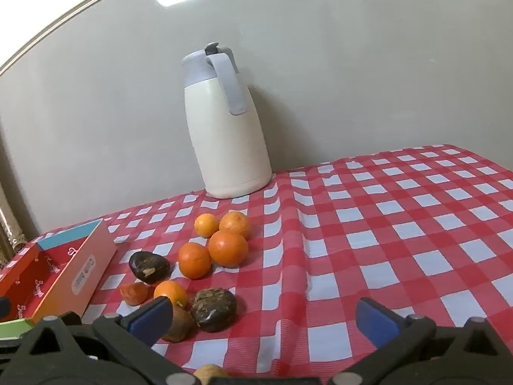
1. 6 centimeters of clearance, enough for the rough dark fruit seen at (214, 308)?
Yep
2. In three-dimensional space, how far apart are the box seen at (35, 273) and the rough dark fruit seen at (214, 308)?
38.3 centimeters
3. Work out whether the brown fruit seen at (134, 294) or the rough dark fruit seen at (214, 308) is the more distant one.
The brown fruit
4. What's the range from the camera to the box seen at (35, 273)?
36.5 centimeters
